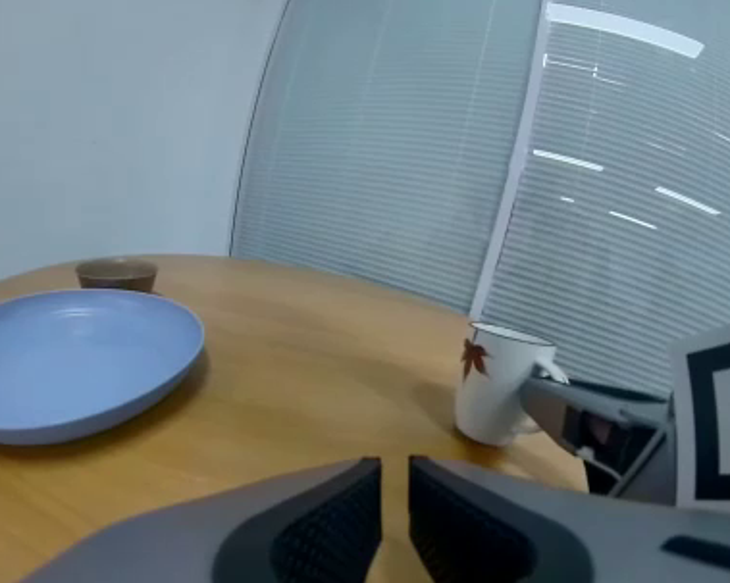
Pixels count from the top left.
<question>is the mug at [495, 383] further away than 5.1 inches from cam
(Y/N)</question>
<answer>Y</answer>
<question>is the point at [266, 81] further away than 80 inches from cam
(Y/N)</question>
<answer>N</answer>
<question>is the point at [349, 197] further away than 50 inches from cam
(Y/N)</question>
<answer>N</answer>
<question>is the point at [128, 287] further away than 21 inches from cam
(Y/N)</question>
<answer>N</answer>
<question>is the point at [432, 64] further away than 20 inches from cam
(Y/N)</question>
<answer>Y</answer>
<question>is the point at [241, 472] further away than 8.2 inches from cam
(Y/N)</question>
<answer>N</answer>
